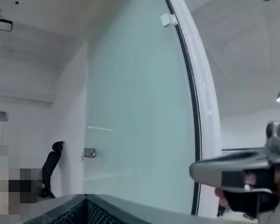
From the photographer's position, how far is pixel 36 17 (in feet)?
6.27

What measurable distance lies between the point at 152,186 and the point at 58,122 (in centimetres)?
213.9

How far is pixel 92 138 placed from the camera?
3.720 feet

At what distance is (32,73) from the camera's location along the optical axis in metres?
2.67

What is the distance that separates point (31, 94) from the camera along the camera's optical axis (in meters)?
2.49

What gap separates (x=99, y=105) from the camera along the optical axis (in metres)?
1.13

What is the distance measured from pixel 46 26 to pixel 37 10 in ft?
1.25

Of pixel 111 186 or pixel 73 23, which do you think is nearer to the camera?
pixel 111 186

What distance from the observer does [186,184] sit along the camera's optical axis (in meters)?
0.61

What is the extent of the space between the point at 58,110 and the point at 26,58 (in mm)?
1764

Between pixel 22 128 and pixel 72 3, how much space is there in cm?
280.0

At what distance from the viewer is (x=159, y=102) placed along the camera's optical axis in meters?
0.78

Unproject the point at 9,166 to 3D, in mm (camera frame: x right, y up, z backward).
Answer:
(-2685, -1193, -2041)

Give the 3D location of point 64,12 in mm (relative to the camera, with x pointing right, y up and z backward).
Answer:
(-1195, 1866, -2062)

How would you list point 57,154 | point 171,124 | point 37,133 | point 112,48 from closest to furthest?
point 171,124 < point 112,48 < point 57,154 < point 37,133

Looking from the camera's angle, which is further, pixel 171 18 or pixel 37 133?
pixel 37 133

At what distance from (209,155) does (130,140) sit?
1.417 ft

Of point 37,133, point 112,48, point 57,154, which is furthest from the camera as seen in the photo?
point 37,133

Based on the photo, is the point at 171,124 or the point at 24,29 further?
the point at 24,29

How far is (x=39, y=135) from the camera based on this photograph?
2657 millimetres

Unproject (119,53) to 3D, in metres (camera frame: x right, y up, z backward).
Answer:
(-0.136, 0.445, -1.048)

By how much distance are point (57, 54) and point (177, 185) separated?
365.0 cm

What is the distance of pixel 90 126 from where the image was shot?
1.18 meters
